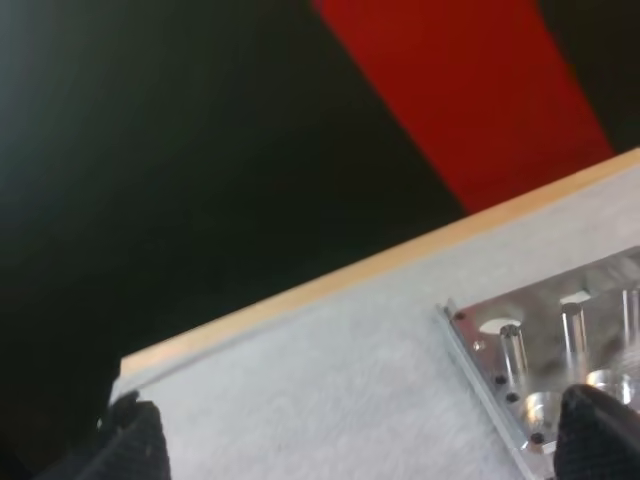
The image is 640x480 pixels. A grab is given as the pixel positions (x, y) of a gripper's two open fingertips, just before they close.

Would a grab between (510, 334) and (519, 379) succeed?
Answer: Yes

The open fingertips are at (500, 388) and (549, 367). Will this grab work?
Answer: No

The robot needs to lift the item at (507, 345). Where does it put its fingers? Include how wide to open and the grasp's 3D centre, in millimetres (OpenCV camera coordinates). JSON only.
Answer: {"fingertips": [[489, 365], [537, 347]], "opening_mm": 44, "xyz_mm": [155, 90, 522]}

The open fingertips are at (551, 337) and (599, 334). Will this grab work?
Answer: Yes

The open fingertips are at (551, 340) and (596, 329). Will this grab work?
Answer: Yes

